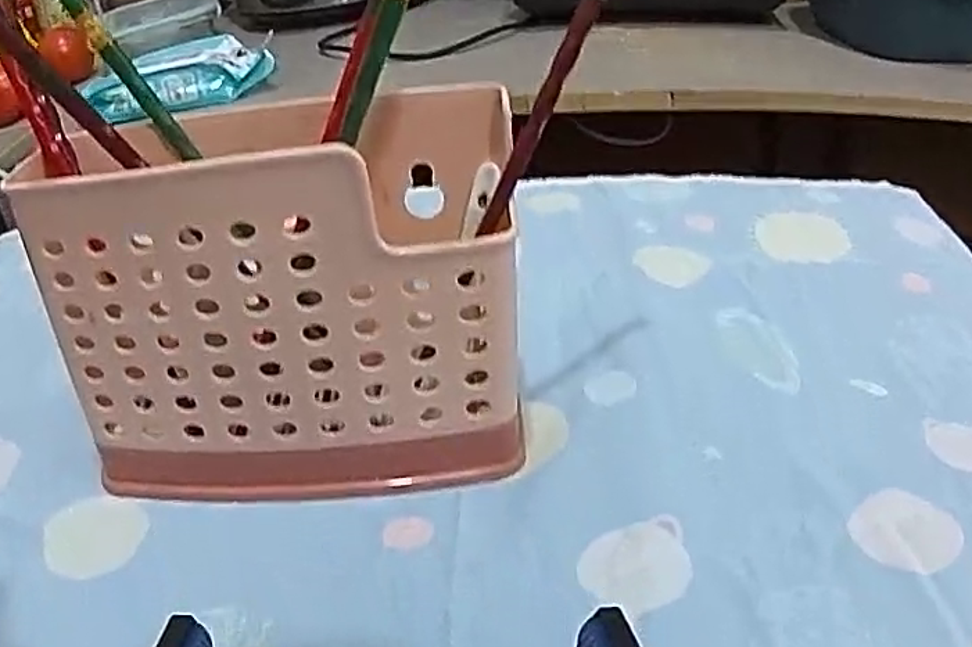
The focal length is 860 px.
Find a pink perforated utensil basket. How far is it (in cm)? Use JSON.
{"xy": [278, 313], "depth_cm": 30.4}
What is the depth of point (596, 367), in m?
0.392
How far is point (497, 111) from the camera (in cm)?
31.0
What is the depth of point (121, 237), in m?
0.289
